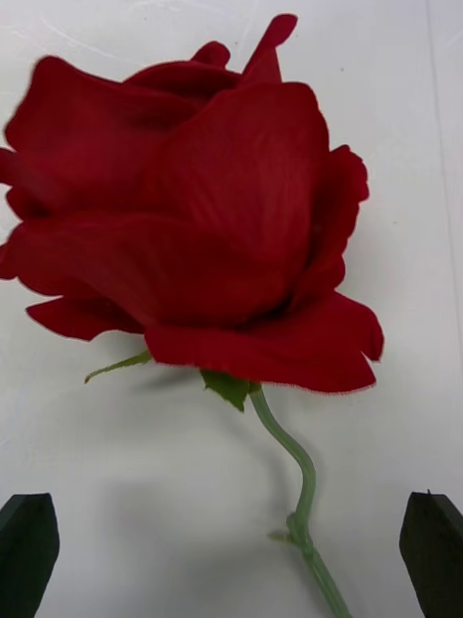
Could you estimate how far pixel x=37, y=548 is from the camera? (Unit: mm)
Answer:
93
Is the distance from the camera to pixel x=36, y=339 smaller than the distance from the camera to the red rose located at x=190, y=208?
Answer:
no
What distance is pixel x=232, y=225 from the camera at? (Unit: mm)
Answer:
74
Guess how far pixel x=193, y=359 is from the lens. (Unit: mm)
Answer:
72
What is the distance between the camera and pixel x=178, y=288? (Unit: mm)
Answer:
79
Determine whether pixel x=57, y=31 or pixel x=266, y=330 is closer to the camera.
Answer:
pixel x=266, y=330
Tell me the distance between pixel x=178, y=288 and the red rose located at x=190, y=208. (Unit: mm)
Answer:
16
